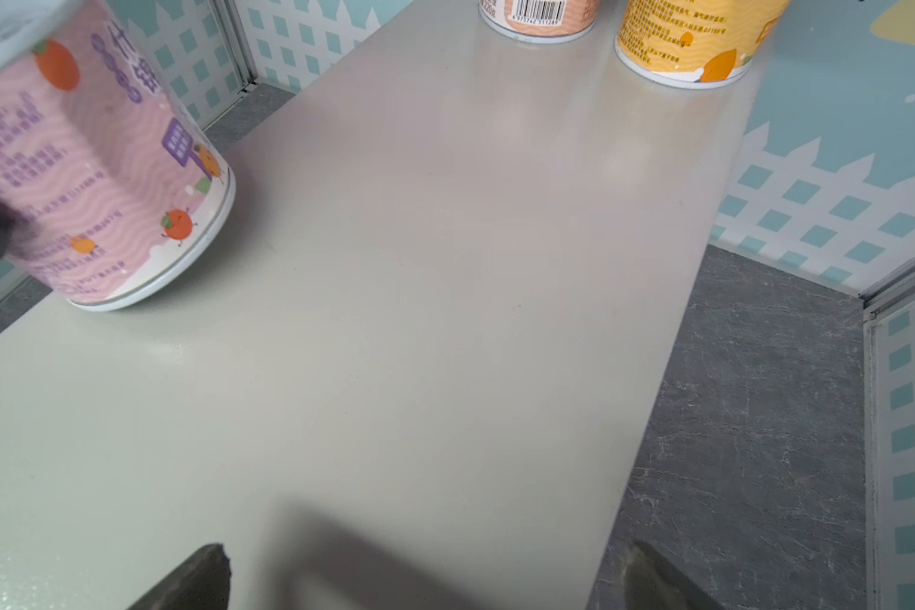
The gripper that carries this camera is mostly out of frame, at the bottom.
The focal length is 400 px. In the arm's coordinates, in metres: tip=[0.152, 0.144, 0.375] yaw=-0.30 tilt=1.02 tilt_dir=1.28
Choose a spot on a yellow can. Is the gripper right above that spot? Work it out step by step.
Yellow can: at (688, 43)
Going straight down, the gripper lands at: (421, 576)
Gap right in the image ≈ 0.134 m
Gap up in the image ≈ 0.218 m
Image right, in the arm's axes = (cos(yaw), sin(yaw)) = (cos(-0.30), sin(-0.30)) = (0.955, -0.296)
Image up, in the arm's axes = (-sin(yaw), cos(yaw)) = (0.296, 0.955)
Move = gap right · image right + gap up · image up = 0.134 · (0.955, -0.296) + 0.218 · (0.296, 0.955) = (0.192, 0.169) m
New position = tip + move = (0.152, 0.144) + (0.192, 0.169) = (0.344, 0.313) m
Distance to move = √(0.192² + 0.169²) = 0.256 m
Lined up (within 0.02 m)? 0.256 ≥ 0.02, so no
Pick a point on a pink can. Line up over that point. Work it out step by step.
Pink can: at (27, 93)
Going straight down, the gripper lands at: (421, 576)
Gap right in the image ≈ -0.091 m
Gap up in the image ≈ 0.089 m
Image right, in the arm's axes = (cos(yaw), sin(yaw)) = (cos(-0.30), sin(-0.30)) = (0.955, -0.296)
Image up, in the arm's axes = (-sin(yaw), cos(yaw)) = (0.296, 0.955)
Move = gap right · image right + gap up · image up = -0.091 · (0.955, -0.296) + 0.089 · (0.296, 0.955) = (-0.061, 0.112) m
New position = tip + move = (0.152, 0.144) + (-0.061, 0.112) = (0.091, 0.256) m
Distance to move = √((-0.061)² + 0.112²) = 0.128 m
Lined up before the move (within 0.02 m)? 0.128 ≥ 0.02, so no
